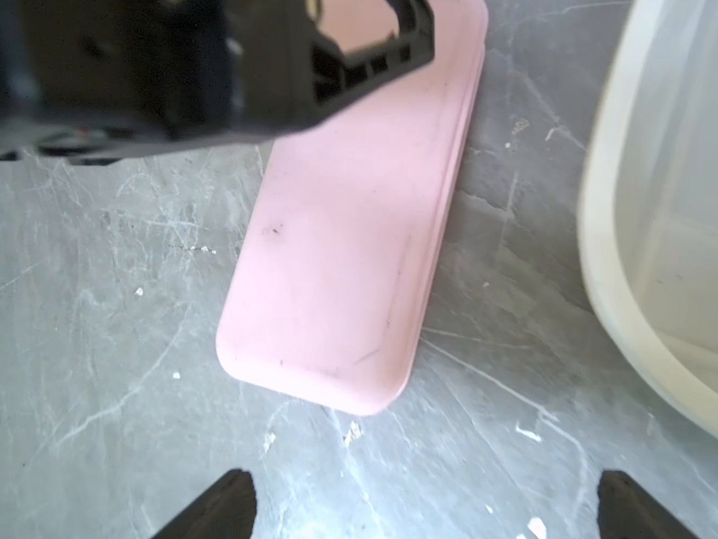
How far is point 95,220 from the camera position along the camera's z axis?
0.822 ft

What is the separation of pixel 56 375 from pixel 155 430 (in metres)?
0.069

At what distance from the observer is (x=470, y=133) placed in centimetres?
20.4

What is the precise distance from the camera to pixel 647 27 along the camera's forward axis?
0.113 m

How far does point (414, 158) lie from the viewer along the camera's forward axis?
0.589 ft

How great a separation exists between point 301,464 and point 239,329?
0.073 meters

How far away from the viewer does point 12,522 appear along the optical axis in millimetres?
226

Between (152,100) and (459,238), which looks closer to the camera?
(152,100)

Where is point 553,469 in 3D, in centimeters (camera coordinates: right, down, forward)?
(9.4, 9.1, 16.4)

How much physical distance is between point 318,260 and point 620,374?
157mm

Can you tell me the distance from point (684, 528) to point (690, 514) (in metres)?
0.135

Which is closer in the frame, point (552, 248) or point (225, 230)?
point (552, 248)

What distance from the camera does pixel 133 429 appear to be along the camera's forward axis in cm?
22.0

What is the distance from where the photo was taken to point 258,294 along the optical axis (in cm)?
18.5

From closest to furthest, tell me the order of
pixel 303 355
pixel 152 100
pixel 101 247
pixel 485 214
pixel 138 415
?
pixel 152 100
pixel 303 355
pixel 485 214
pixel 138 415
pixel 101 247

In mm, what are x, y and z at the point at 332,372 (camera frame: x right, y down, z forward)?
(-10, 44, 169)

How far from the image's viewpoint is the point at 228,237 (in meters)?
0.228

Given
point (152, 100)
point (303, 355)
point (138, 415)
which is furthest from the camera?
point (138, 415)

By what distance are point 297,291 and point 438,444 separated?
99 millimetres

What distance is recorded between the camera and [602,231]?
0.345 ft

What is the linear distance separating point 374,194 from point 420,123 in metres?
0.040

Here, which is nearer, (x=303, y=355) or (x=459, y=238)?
(x=303, y=355)

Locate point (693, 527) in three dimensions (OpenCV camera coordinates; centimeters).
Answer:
(15.4, 11.1, 14.5)
